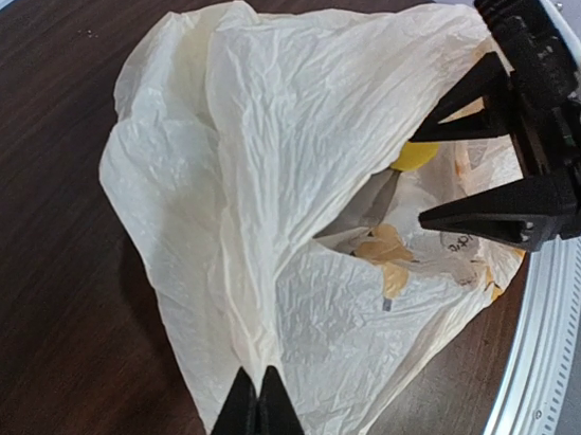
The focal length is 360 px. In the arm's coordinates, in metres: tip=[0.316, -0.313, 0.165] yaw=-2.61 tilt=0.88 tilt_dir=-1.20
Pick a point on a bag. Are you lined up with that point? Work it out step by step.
Bag: at (258, 119)
Where the gripper would land, going straight down: (216, 364)
Offset right in the image ~ -0.001 m
Offset up in the image ~ 0.087 m
Image right, in the arm's axes = (cos(yaw), sin(yaw)) = (cos(-2.61), sin(-2.61)) = (-0.862, -0.507)
Image up, in the arm's axes = (-sin(yaw), cos(yaw)) = (0.507, -0.862)
Move = offset right * image right + offset up * image up = -0.001 * (-0.862, -0.507) + 0.087 * (0.507, -0.862) = (0.045, -0.074) m
Target = tip + move = (0.316, -0.313) + (0.045, -0.074) = (0.361, -0.387) m
Length of the move = sqrt(0.045**2 + (-0.074)**2) = 0.087 m
Lined up (within 0.02 m)? 0.087 >= 0.02, so no
